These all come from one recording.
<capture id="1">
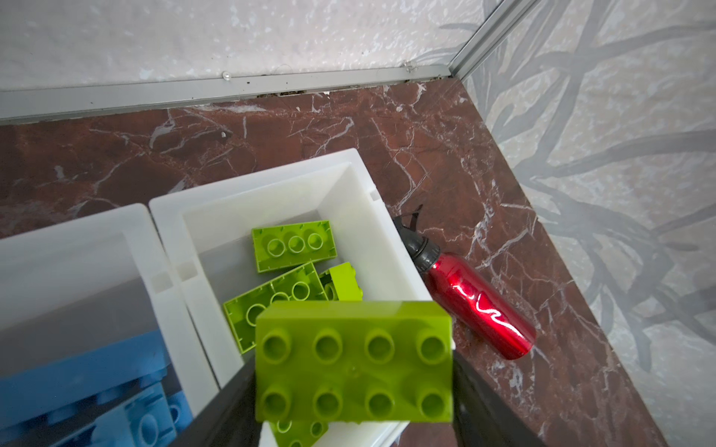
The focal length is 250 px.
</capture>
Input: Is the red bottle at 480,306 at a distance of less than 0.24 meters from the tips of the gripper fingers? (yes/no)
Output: Yes
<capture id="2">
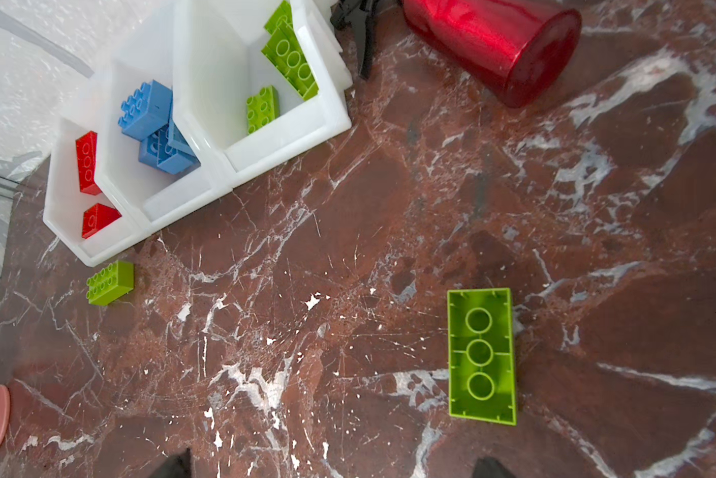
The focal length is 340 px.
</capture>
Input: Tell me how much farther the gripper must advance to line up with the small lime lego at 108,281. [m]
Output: 0.295 meters
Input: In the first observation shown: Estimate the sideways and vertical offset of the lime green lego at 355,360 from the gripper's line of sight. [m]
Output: 0.000 meters right, 0.017 meters up
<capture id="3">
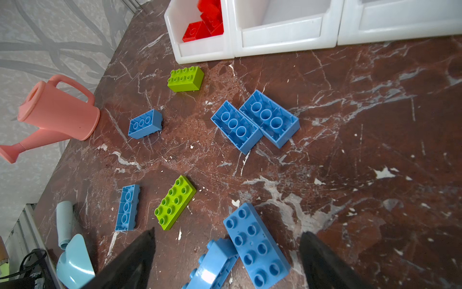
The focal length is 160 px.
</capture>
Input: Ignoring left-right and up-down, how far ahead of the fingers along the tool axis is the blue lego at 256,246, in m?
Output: 0.030 meters
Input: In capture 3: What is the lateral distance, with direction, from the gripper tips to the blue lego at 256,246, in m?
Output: 0.030 meters right
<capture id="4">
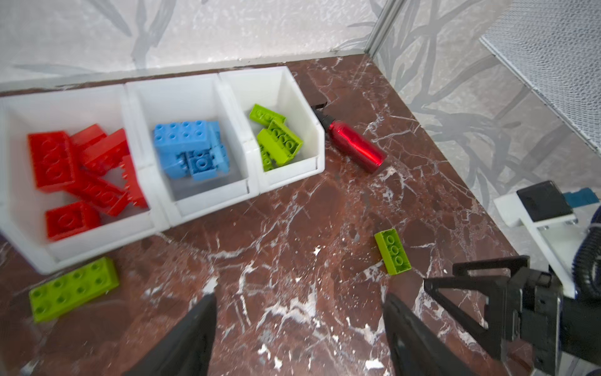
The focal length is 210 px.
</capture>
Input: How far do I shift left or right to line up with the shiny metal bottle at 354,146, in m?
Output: 0.109 meters right
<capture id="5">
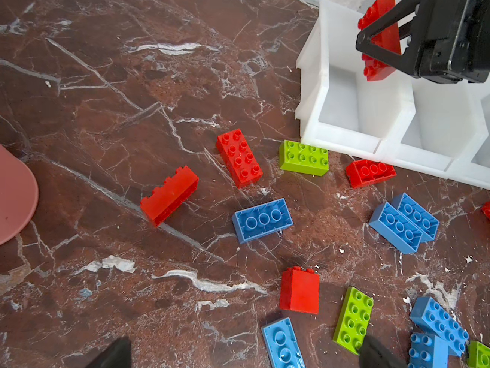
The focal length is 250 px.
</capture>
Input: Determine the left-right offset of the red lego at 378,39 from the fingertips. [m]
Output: 0.141 meters right
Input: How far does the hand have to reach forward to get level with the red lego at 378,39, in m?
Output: 0.240 meters
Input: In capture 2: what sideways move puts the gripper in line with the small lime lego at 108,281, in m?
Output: 0.247 meters left
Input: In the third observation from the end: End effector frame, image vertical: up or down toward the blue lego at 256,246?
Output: Down
